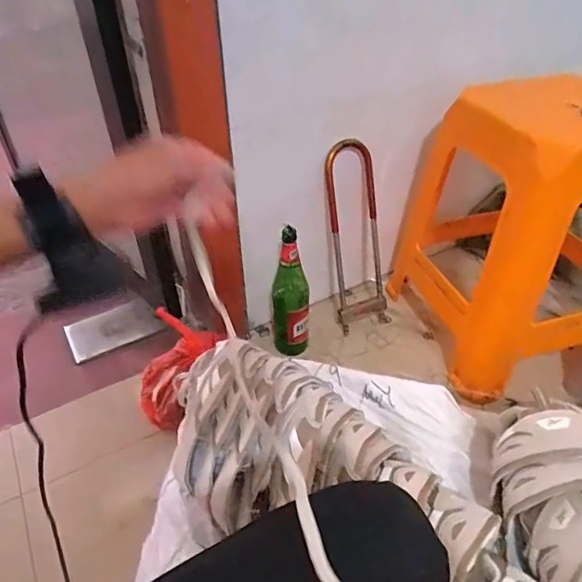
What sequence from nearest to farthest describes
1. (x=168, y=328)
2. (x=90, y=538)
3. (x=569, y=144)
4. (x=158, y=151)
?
(x=158, y=151) < (x=569, y=144) < (x=90, y=538) < (x=168, y=328)

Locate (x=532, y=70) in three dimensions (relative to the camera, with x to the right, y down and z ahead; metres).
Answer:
(0.511, -0.468, 1.030)

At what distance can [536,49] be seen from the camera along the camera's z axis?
1.01 metres

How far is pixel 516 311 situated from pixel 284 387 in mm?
426

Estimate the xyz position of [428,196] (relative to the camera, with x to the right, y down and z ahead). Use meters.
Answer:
(0.277, -0.190, 0.979)

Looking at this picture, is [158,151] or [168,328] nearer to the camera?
[158,151]

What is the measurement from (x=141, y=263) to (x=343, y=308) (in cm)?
42.0

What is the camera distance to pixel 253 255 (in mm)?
1090

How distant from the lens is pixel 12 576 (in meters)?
0.72

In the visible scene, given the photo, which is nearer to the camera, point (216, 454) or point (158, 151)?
point (158, 151)

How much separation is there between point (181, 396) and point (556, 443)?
0.50m

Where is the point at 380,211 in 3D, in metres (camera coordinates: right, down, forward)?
(0.200, -0.177, 1.084)

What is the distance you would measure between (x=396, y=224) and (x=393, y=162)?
0.524 feet

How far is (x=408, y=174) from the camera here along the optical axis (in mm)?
1049

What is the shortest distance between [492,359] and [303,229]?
0.47m

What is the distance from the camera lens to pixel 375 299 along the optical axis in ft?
3.33

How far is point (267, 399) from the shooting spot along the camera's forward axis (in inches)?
24.53

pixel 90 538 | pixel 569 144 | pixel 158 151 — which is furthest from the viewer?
pixel 90 538

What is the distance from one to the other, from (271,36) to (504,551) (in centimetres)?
74.1

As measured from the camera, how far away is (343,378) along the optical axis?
0.77 m

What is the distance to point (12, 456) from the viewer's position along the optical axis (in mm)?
760

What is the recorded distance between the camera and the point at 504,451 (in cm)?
61.4

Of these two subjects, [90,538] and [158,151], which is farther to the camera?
[90,538]
